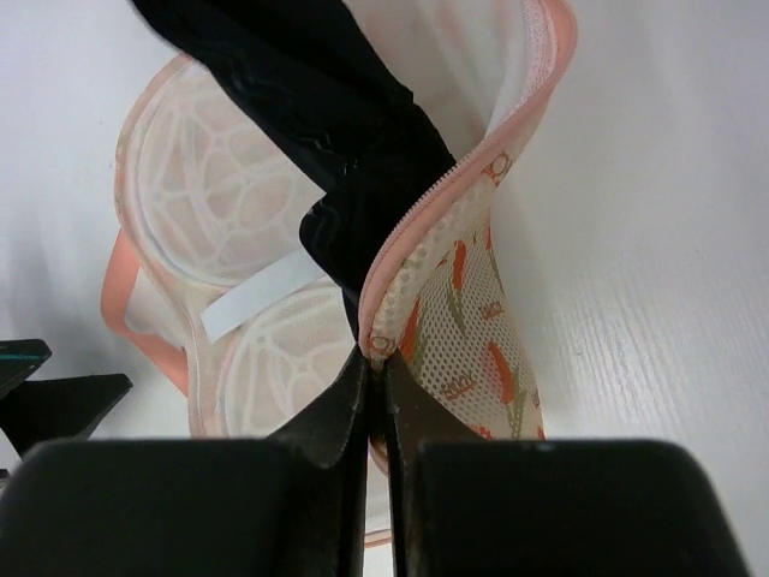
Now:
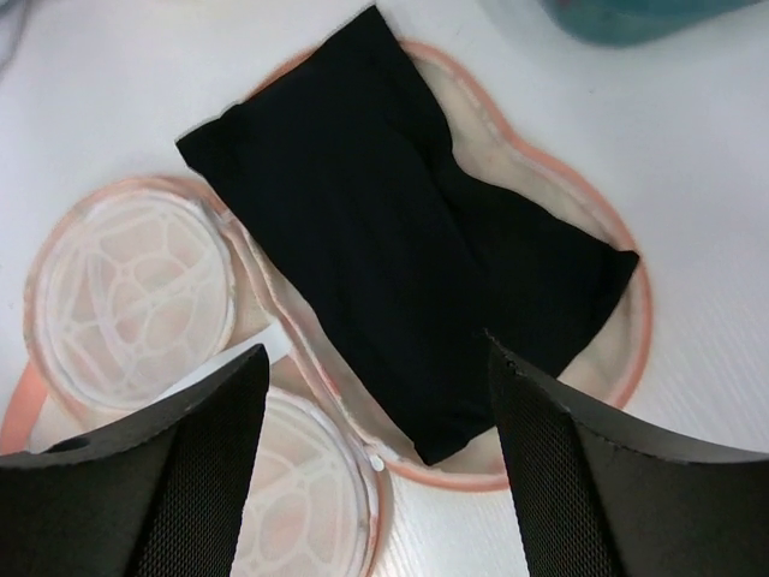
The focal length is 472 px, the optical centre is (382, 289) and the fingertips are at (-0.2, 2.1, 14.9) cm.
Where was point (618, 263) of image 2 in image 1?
out of view
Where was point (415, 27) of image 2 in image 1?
out of view
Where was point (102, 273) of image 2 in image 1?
[196, 140]
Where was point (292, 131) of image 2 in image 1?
out of view
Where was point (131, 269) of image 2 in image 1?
[226, 140]
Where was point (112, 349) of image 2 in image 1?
[202, 222]
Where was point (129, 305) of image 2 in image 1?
[222, 179]
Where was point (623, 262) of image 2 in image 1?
out of view
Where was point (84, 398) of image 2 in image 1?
[174, 269]
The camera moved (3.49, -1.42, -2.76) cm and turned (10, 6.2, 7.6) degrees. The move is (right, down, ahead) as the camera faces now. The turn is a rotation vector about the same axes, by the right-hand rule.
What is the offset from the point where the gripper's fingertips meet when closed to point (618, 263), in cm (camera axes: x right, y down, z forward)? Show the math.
Same point in image 1: out of view, so can't triangulate
Depth ~ 26.8 cm
Right of the camera = (x - centre x) * depth / focal length = (618 - 382) * 26.8 / 472 = 13.4 cm
Down from the camera = (y - centre y) * depth / focal length = (263 - 289) * 26.8 / 472 = -1.5 cm
Offset = (right, down, depth) - fingertips = (13.4, -1.5, 26.8) - (-0.2, 2.1, 14.9) = (13.6, -3.6, 11.9) cm
If I closed now, would that point be between the fingertips? no
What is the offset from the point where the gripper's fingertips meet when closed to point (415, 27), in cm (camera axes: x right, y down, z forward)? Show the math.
Same point in image 1: out of view, so can't triangulate
Depth ~ 32.3 cm
Right of the camera ~ 2.3 cm
Down from the camera ~ -18.2 cm
Offset = (right, down, depth) - fingertips = (2.3, -18.2, 32.3) - (-0.2, 2.1, 14.9) = (2.5, -20.3, 17.4) cm
If I closed now, would that point be between the fingertips? no
